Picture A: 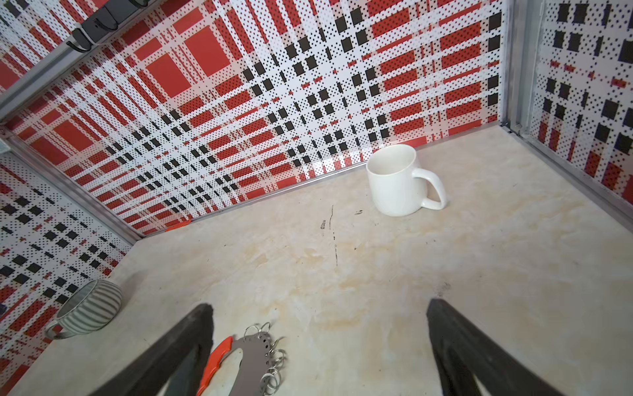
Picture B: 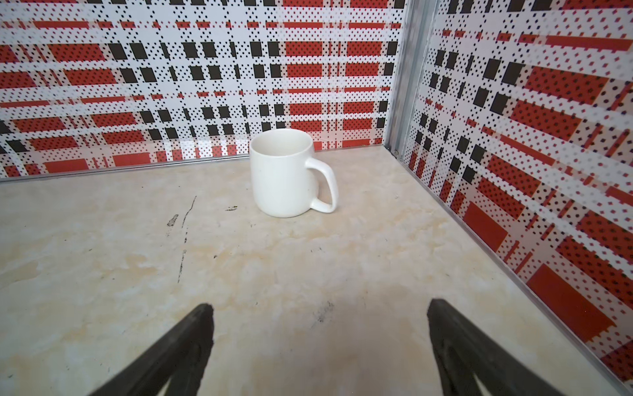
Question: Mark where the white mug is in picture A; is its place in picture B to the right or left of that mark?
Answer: Left

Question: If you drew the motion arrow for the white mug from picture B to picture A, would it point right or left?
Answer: Right

